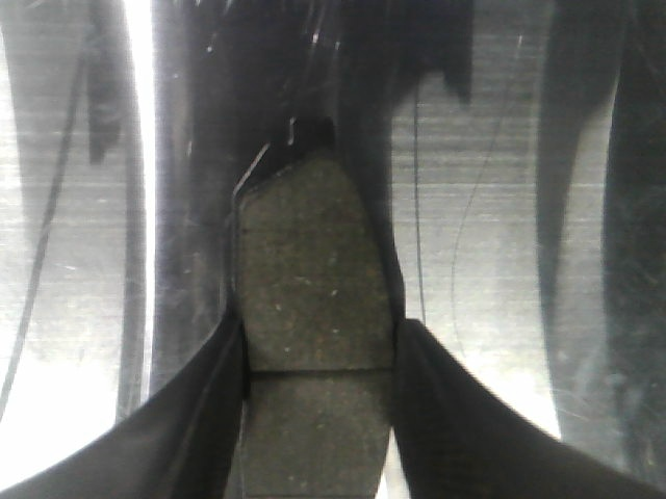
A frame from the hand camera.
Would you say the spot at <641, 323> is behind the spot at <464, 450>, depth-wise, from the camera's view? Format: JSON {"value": true}
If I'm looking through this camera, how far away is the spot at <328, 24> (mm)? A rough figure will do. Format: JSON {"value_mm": 119}
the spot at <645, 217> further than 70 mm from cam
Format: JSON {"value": true}
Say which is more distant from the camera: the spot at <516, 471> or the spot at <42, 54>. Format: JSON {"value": "spot at <42, 54>"}
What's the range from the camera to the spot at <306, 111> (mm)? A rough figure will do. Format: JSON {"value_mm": 123}
